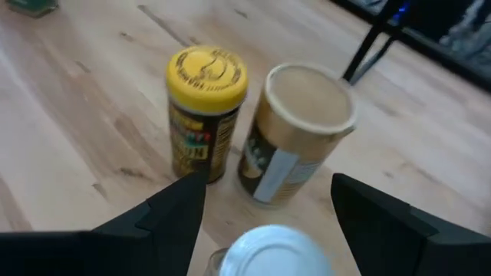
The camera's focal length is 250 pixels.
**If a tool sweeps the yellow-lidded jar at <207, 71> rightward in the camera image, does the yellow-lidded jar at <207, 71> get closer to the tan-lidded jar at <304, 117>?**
Yes

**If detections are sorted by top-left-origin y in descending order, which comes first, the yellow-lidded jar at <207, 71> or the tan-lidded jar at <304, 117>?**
The tan-lidded jar

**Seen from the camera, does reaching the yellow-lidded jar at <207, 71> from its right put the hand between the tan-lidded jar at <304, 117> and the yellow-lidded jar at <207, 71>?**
Yes

